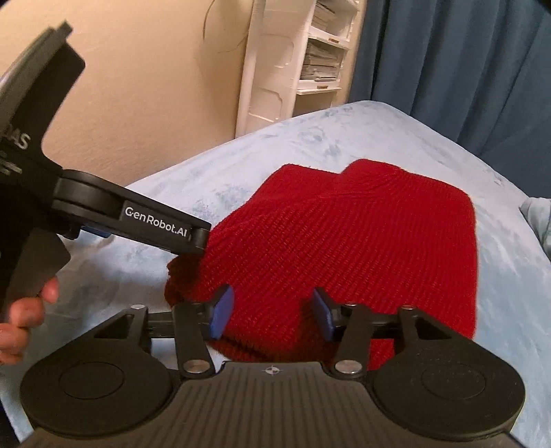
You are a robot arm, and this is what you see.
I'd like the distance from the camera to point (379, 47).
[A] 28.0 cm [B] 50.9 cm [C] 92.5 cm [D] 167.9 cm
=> C
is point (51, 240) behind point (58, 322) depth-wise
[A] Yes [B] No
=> B
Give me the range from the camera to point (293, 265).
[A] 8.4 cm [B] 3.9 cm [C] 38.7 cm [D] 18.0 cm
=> D
